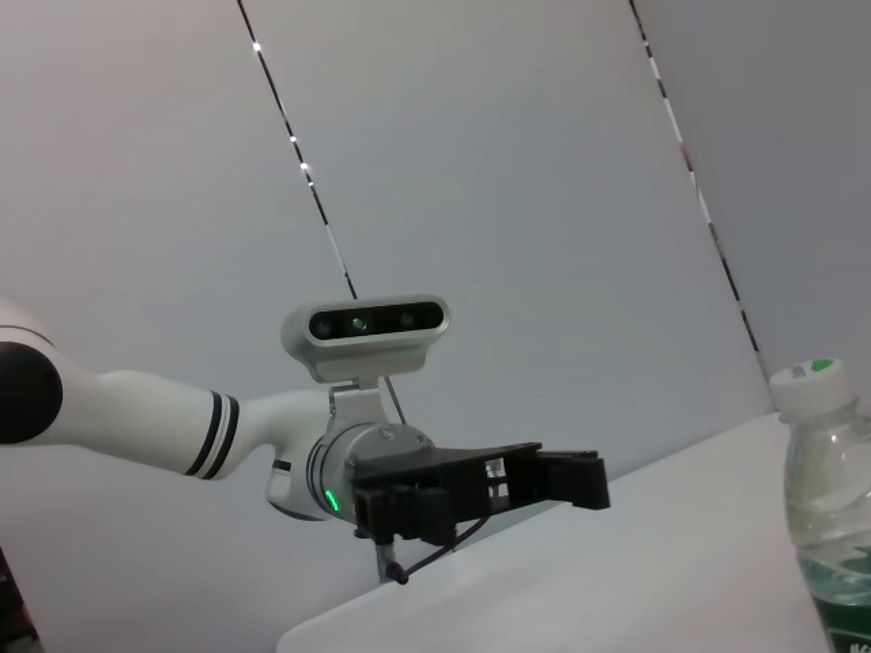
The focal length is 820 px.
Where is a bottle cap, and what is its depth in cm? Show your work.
Position in the image: (811, 388)
Endpoints: (803, 364), (820, 415)
Size in the image = √((820 − 803)² + (415 − 364)²) = 54 px
Actual size ≈ 2.4 cm
Depth = focal length × actual size / size in the image = 820 × 2.4 / 54 = 36.4 cm
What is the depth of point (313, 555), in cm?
85.6
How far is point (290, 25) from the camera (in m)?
0.84
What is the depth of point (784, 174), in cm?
76.9
